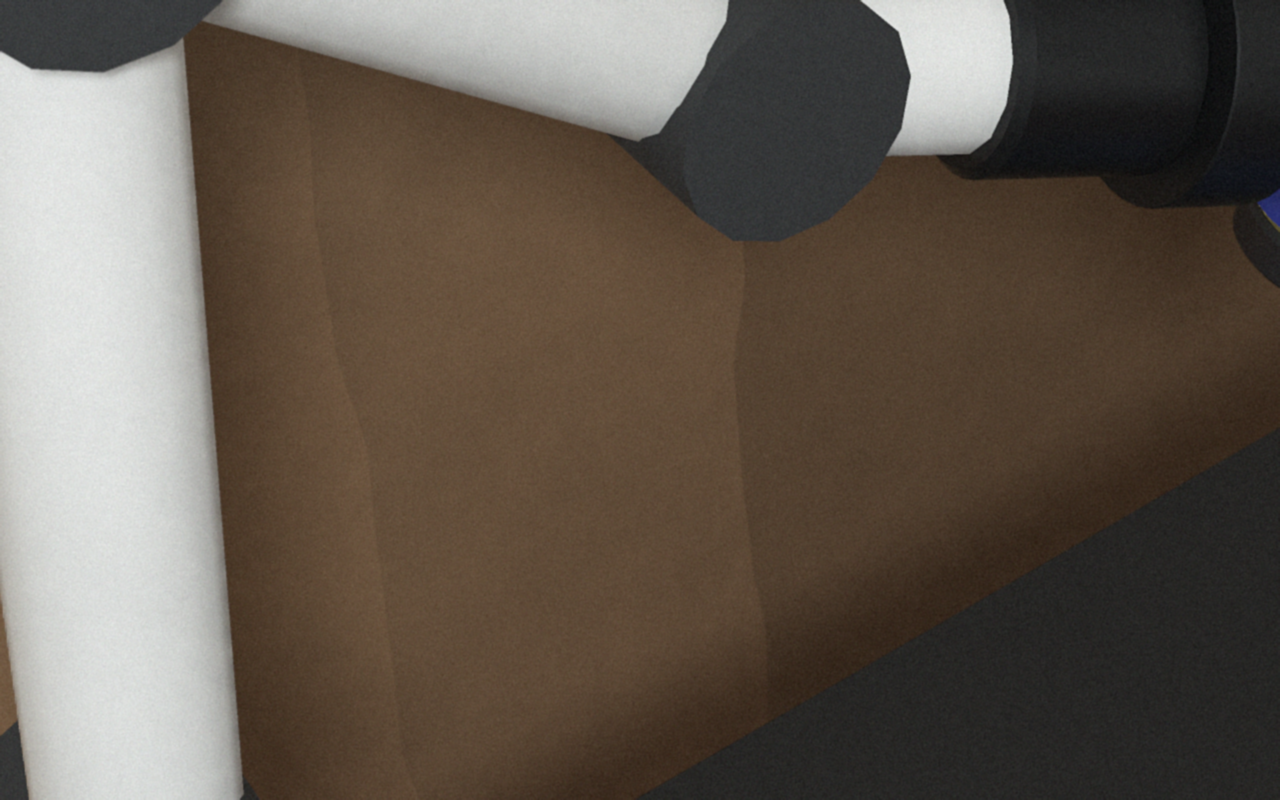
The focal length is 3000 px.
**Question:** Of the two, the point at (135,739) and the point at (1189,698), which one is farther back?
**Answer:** The point at (1189,698).

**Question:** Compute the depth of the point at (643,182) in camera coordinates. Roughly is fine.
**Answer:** 120 cm.

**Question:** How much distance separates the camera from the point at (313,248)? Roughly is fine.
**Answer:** 112 cm.

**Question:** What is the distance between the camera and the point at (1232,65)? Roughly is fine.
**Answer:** 77 cm.

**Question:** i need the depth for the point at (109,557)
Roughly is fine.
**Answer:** 66 cm.

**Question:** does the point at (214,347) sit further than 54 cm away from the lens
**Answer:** Yep.

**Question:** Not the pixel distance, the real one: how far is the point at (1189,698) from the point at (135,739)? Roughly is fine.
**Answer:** 42 cm.

